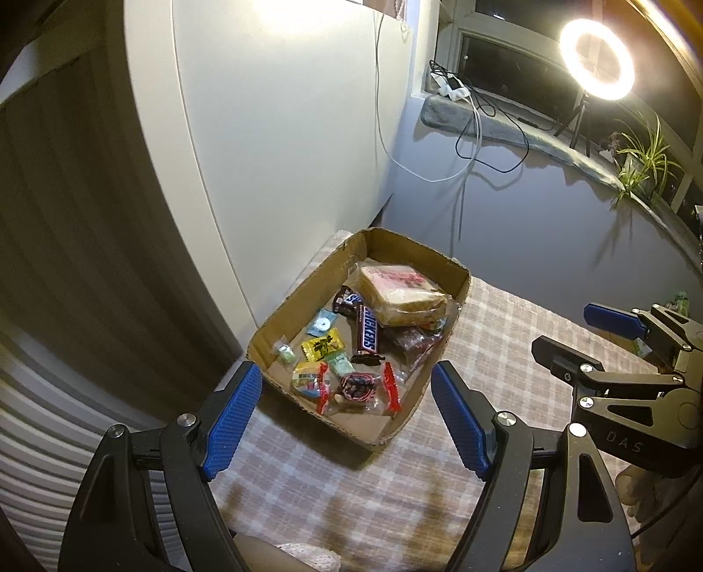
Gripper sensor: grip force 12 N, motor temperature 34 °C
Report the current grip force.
The grip force is 12 N.

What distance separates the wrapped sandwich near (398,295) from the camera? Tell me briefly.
Its depth is about 28.9 cm.

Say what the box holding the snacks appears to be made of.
It appears to be made of cardboard.

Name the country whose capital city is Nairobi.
Nairobi is the capital of Kenya.

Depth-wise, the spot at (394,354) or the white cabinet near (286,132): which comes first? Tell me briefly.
The closer one is the white cabinet near (286,132).

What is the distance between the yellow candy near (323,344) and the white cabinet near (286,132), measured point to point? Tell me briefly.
Somewhere around 24.3 cm.

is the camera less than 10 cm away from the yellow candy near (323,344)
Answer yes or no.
No

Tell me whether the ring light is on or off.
The ring light is on.

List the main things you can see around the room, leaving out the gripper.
Box of snacks, checked cloth, lamp, potted plant, cables, window, white panel

